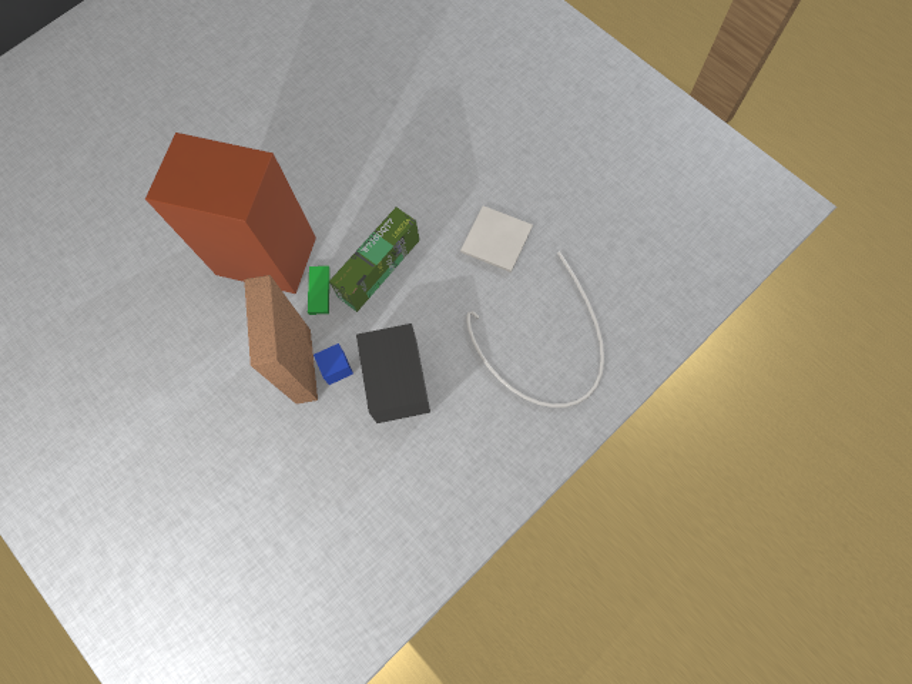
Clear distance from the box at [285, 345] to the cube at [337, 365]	0.7 centimetres
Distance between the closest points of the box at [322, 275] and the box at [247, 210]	0.8 centimetres
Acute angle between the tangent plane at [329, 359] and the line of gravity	90 deg
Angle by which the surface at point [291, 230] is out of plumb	0 deg
